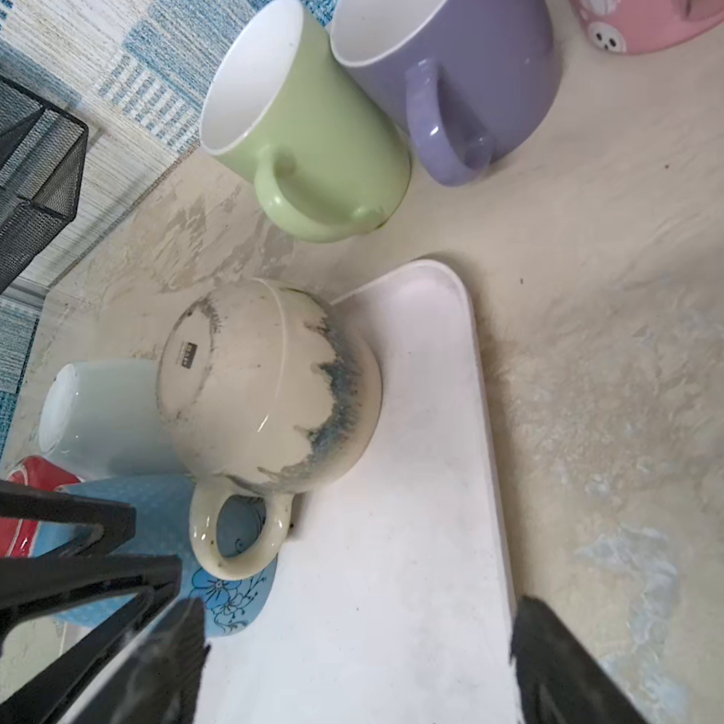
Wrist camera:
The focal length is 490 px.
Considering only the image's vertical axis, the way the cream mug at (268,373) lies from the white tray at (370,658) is up.
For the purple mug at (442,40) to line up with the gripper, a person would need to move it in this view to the left.
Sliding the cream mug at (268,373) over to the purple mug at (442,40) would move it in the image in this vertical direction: up.
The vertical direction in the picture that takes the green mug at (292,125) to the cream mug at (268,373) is down.
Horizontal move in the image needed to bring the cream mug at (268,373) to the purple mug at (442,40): right.
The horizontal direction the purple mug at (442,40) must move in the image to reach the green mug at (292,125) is left.
